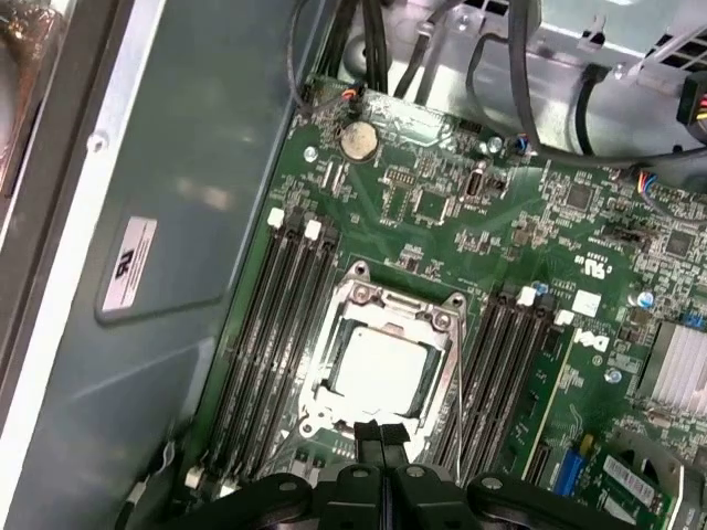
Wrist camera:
The surface at (x=302, y=370) is at a depth of 24.4 cm.
The surface at (x=536, y=201) is at a depth of 23.6 cm.
The surface at (x=375, y=474) is at a depth of 11.0 cm.
The surface at (x=481, y=392) is at a depth of 23.6 cm.
The surface at (x=239, y=513) is at a depth of 9.3 cm.
The surface at (x=86, y=512) is at a depth of 16.7 cm.
